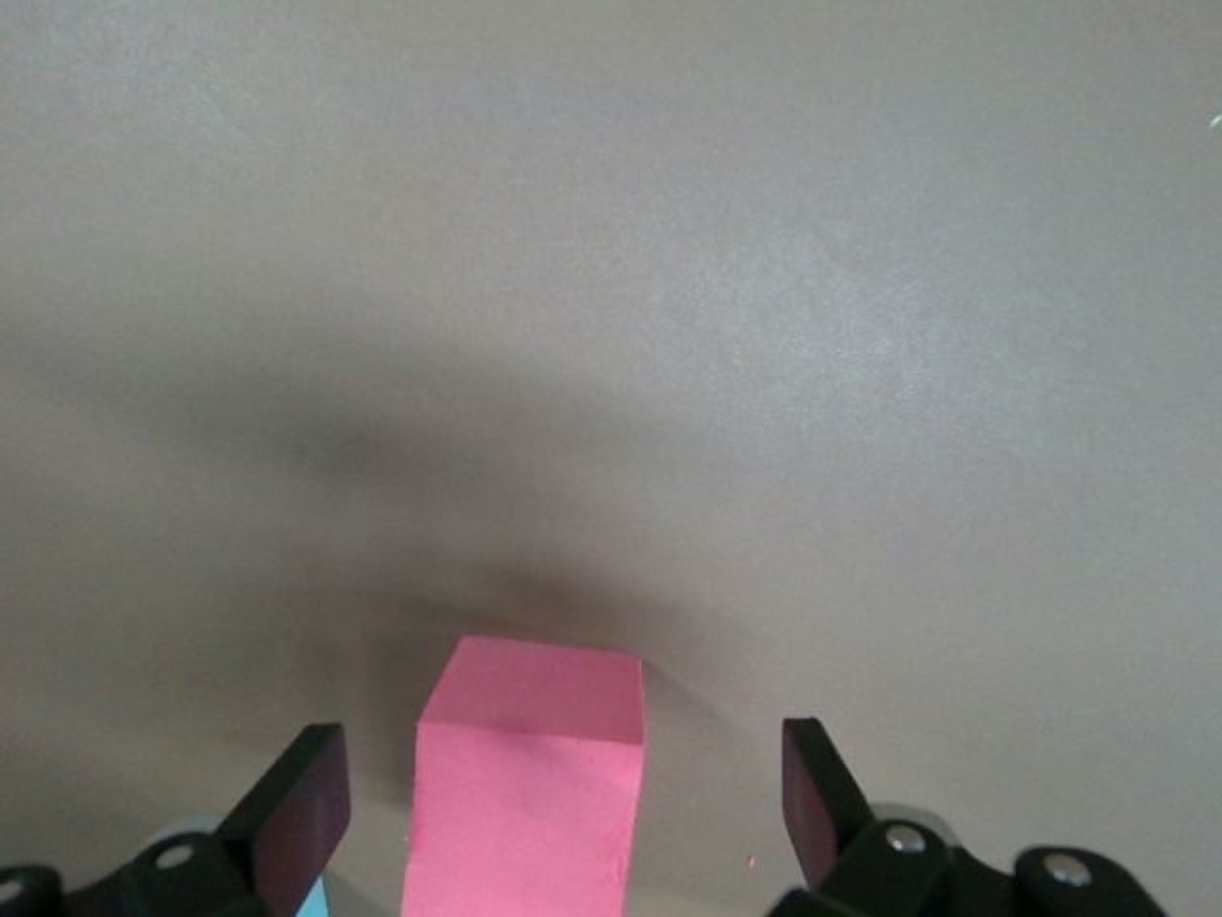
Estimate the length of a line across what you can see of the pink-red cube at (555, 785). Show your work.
True span ≈ 5.7 cm
Edges: (415, 774), (641, 793)
Span in the image = √((641 - 415)² + (793 - 774)²) = 227 px
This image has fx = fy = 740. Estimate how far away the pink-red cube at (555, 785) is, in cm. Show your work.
Distance = focal length · true span / span in the image = 740 · 5.7 / 227 = 18.6 cm
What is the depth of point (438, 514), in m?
0.24
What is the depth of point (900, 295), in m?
0.22
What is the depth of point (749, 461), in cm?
23.2
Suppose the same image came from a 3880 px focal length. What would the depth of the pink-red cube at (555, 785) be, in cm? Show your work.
Distance = focal length · true span / span in the image = 3880 · 5.7 / 227 = 97.4 cm
